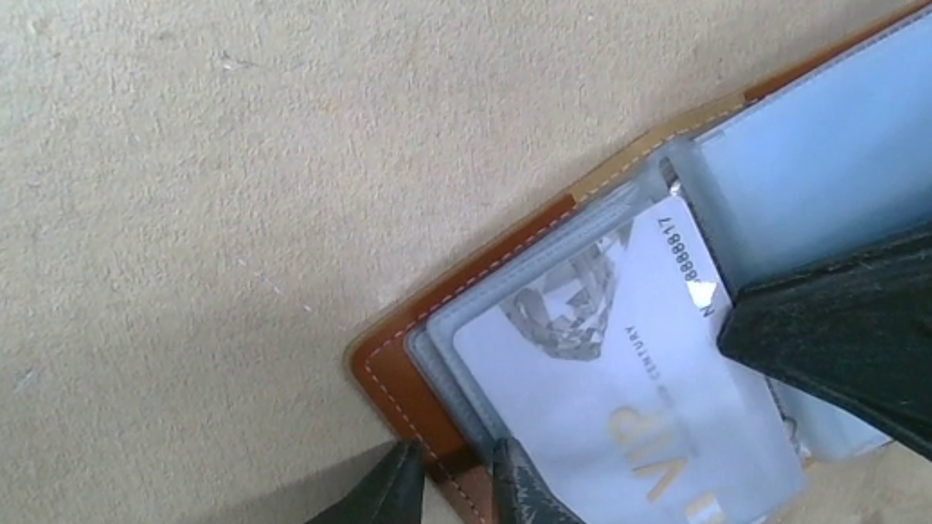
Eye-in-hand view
As the wrist camera sees it, which direction, right or left, takes the gripper away from contact with the pale silvery credit card near (659, 438)?
left
Is the pale silvery credit card near (659, 438) neither left of the centre nor in the exact middle of the photo?
yes
